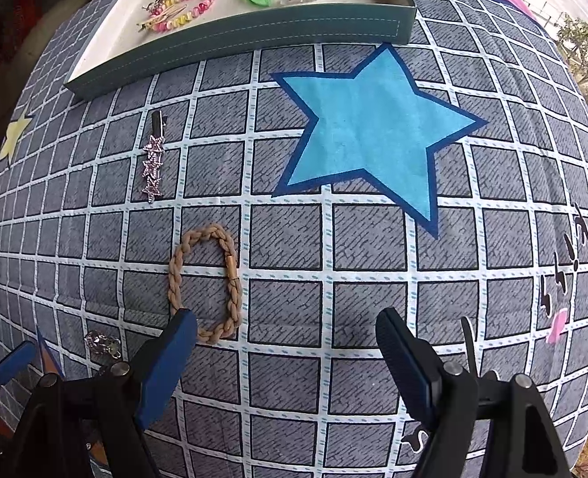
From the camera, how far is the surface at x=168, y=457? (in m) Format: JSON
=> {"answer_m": 0.131}
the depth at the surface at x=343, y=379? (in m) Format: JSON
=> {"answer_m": 0.126}
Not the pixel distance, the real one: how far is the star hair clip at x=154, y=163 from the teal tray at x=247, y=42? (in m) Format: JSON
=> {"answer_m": 0.105}
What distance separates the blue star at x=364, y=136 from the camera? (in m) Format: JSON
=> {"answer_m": 0.142}
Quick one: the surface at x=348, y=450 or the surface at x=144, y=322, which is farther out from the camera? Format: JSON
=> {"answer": "surface at x=144, y=322"}
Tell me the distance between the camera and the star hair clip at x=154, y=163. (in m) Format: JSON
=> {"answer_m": 0.152}
